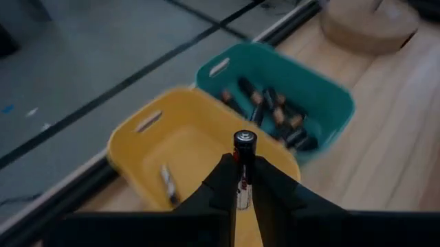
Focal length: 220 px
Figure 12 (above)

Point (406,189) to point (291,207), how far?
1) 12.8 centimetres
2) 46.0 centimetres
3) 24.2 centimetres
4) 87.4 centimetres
3
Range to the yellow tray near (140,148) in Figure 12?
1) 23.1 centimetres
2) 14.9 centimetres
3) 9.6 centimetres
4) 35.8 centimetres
1
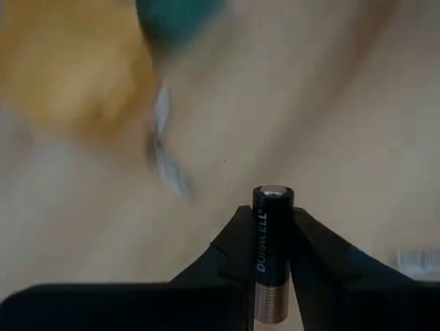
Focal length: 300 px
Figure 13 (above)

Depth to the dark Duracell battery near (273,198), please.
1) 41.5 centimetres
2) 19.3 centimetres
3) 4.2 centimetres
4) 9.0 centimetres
4
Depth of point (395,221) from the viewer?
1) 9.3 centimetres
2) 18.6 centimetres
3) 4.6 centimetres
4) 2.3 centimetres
2
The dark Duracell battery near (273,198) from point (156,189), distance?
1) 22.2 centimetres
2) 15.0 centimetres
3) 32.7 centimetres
2
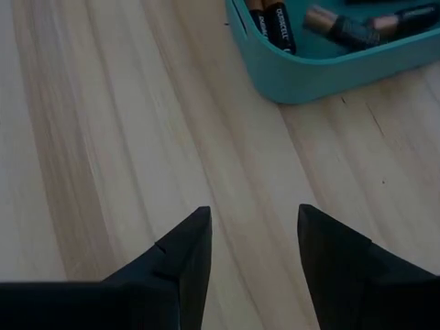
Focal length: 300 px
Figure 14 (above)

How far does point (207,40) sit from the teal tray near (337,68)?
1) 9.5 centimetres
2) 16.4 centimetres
1
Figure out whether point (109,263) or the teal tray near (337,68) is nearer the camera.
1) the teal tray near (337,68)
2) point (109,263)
1
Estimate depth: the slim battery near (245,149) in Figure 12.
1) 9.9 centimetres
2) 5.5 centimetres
1
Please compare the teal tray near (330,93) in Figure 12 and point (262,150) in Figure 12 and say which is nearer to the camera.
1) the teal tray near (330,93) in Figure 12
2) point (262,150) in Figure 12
2
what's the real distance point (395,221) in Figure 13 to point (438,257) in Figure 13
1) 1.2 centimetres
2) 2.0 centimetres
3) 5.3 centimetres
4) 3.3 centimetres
4
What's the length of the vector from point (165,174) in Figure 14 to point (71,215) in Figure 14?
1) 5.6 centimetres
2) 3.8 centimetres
1
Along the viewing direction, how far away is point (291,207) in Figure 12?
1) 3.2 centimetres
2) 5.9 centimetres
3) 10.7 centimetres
2
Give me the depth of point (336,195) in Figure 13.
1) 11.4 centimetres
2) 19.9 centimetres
2
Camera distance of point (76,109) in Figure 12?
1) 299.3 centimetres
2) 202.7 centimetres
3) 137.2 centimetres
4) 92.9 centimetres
3
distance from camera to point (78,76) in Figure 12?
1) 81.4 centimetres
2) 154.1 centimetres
2
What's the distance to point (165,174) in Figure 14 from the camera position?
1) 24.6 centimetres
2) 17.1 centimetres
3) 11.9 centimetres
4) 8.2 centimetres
2
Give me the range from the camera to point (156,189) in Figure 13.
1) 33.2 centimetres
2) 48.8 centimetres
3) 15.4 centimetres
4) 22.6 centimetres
4
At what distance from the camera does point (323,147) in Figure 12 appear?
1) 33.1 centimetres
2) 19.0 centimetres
2
